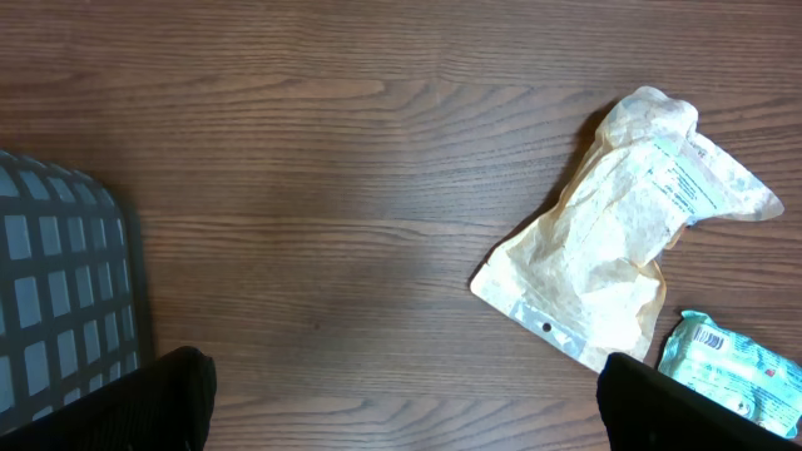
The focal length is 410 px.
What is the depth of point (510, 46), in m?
0.36
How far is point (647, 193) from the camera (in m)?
0.31
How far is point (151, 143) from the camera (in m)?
0.36
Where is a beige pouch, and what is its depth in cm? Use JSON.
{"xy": [569, 277], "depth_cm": 33.1}
